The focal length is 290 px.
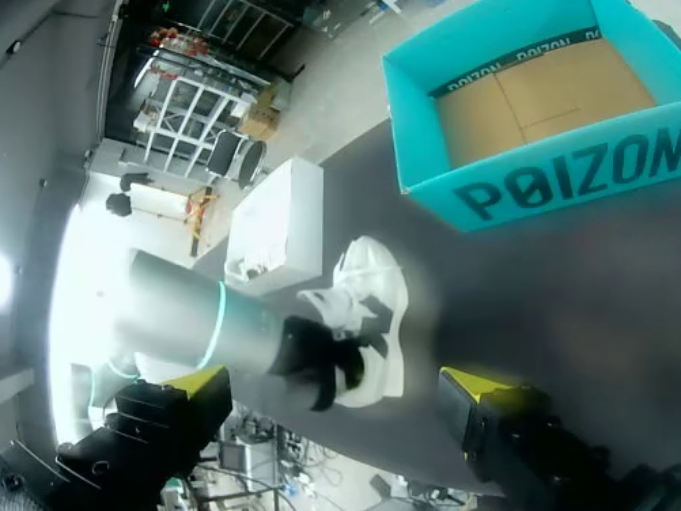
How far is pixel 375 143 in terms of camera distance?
0.60 meters

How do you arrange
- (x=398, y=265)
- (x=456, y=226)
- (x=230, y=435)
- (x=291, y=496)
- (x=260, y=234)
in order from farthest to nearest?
(x=230, y=435)
(x=291, y=496)
(x=260, y=234)
(x=398, y=265)
(x=456, y=226)

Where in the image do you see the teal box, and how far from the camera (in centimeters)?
[551, 174], 23.1 centimeters

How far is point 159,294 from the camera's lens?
0.735 feet

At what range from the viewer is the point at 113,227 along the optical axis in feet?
12.00

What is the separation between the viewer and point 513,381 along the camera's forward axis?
300mm

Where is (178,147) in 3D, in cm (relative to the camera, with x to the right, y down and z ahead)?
(-285.6, -195.3, 427.4)

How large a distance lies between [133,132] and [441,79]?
5691 mm

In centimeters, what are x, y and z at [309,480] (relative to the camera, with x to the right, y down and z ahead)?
(-21.5, 155.3, 153.6)

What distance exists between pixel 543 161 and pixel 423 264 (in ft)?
0.87

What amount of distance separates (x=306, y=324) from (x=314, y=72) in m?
3.31

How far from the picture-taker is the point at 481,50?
34.6cm

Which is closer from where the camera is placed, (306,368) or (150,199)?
(306,368)

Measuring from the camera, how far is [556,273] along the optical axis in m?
0.29

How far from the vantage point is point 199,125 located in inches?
149.48

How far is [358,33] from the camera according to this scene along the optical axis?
7.677ft

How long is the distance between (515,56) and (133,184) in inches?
208.17

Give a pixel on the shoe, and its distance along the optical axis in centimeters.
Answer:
(370, 290), 43.8 centimeters

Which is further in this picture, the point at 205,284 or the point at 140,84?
the point at 140,84
